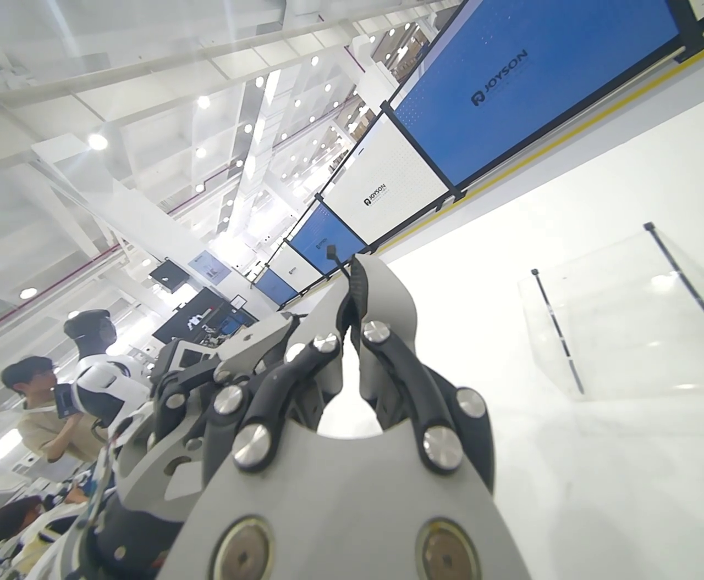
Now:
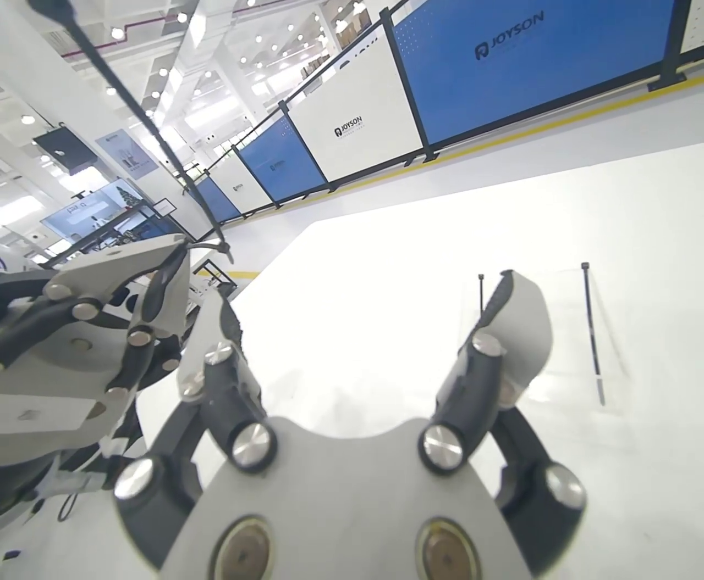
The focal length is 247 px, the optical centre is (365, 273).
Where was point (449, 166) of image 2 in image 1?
[481, 197]
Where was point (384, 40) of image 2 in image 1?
[389, 123]
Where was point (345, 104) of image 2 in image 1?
[367, 178]
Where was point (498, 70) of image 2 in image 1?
[496, 107]
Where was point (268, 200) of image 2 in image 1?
[319, 274]
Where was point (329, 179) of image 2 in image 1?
[368, 242]
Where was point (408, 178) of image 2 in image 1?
[443, 219]
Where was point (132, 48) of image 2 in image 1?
[209, 193]
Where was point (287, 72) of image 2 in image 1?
[318, 172]
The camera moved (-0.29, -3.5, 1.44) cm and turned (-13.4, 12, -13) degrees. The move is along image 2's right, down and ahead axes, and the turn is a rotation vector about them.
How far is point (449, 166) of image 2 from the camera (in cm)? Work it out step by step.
Match in image 1: (481, 197)
Lens distortion: small
With the camera's turn undone = (481, 197) rotated by (13.4, -12, 13) degrees = (451, 161)
Parallax in y = 161 - 166 = -5 px, too small to triangulate
Estimated depth ≈ 195.1 cm
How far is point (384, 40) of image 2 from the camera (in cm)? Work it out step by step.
Match in image 1: (389, 123)
Lens distortion: small
With the camera's turn undone = (389, 123) rotated by (13.4, -12, 13) degrees = (383, 38)
Parallax in y = 38 - 40 = -2 px, too small to triangulate
Estimated depth ≈ 178.0 cm
